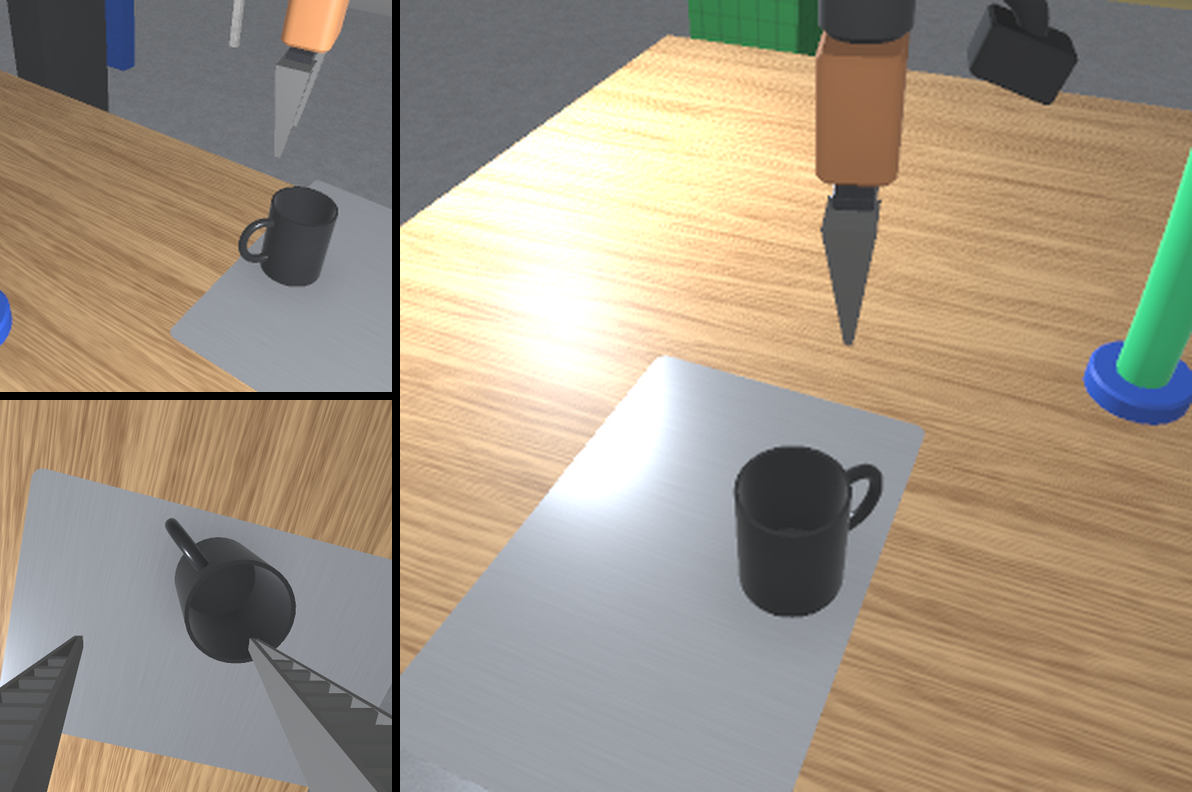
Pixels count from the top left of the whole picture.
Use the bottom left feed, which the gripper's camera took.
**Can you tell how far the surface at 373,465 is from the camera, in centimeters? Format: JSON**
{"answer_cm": 32.3}

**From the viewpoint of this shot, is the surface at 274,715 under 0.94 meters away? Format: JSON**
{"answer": true}

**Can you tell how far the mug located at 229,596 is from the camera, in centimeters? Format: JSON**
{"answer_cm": 33.8}

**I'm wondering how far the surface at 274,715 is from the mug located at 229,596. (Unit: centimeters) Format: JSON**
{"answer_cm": 13.8}

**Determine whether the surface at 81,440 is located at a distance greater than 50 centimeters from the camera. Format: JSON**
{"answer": false}

